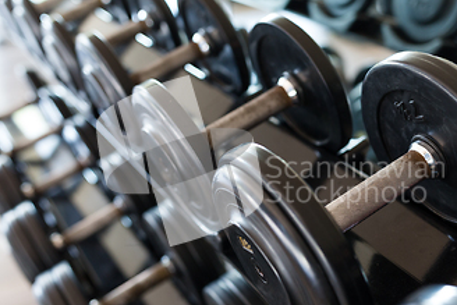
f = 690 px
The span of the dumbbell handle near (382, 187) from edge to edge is 0.028 metres.
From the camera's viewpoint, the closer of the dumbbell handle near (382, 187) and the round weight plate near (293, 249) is the round weight plate.
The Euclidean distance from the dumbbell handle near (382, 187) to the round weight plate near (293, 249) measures 0.152 metres.
